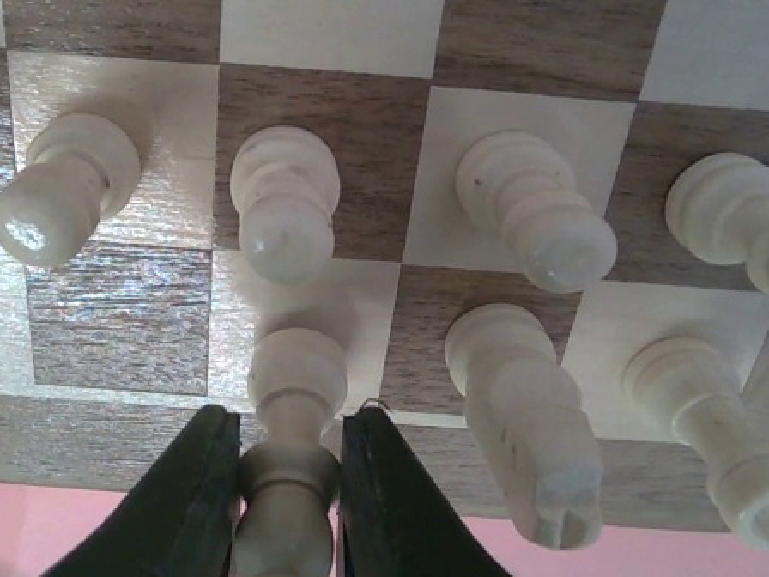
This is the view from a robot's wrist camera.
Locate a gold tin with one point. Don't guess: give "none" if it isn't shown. none
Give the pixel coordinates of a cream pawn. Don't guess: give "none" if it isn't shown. (285,198)
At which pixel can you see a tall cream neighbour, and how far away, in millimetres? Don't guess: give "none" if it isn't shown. (520,395), 91 mm
